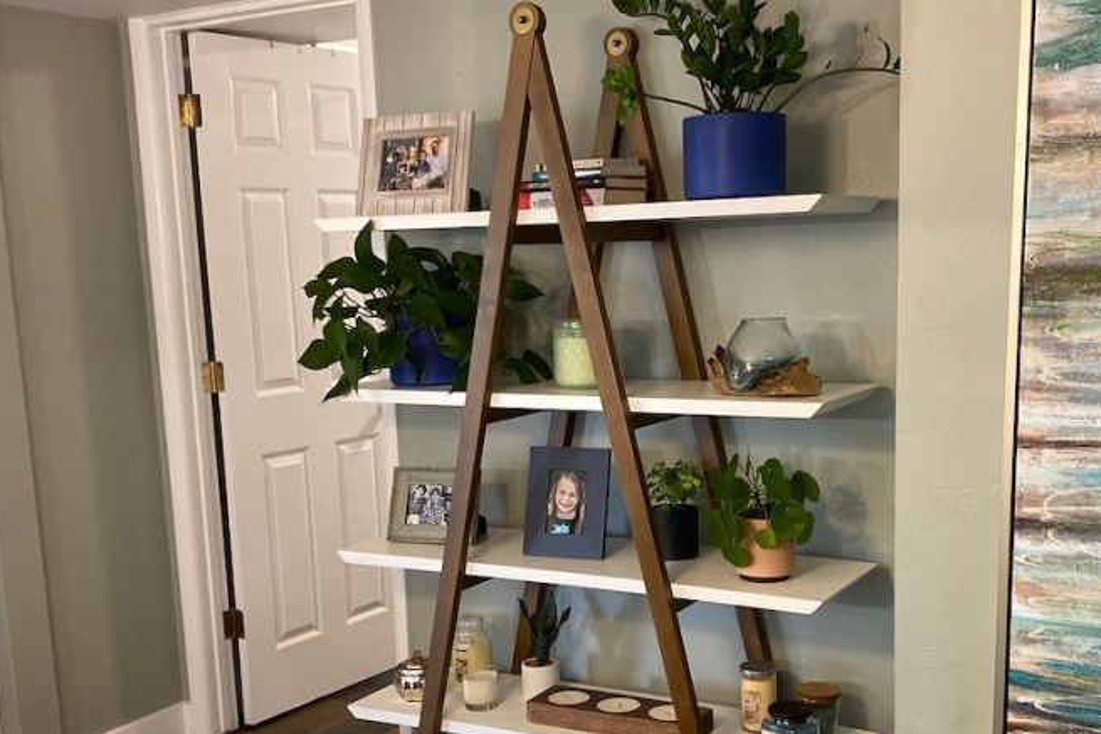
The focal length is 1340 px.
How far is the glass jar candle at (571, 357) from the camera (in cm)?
292.0
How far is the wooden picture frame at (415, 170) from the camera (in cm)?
309.2
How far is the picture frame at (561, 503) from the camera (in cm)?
301.2
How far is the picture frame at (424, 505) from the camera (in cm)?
328.5
